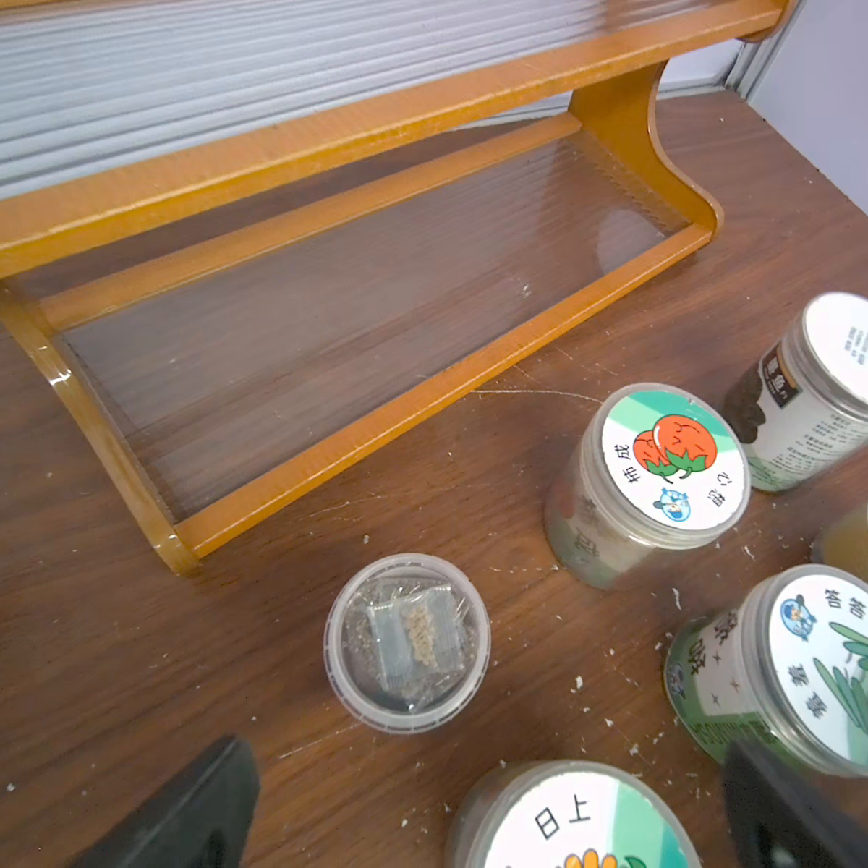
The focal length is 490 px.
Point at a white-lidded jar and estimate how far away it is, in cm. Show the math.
Position in the image: (845, 377)
Edges: (787, 329), (858, 448)
Size in pixels = √((858 - 787)² + (448 - 329)²) = 139 px
True size ≈ 8.0 cm
Distance = focal length · true size / size in pixels = 490 · 8.0 / 139 = 28.2 cm
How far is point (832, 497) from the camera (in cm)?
36.3
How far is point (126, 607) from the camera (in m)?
0.247
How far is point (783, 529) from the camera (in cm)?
34.2
